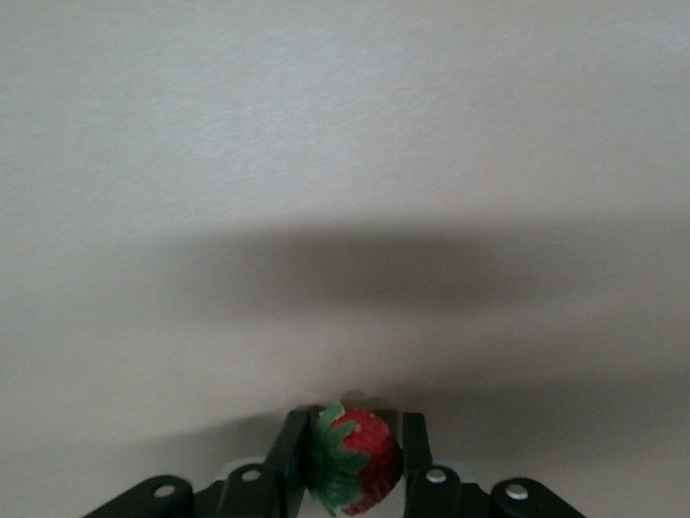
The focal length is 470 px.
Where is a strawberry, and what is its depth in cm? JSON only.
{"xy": [357, 459], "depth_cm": 13.4}
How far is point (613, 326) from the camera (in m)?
0.160
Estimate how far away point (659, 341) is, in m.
0.162
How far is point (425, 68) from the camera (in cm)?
14.3
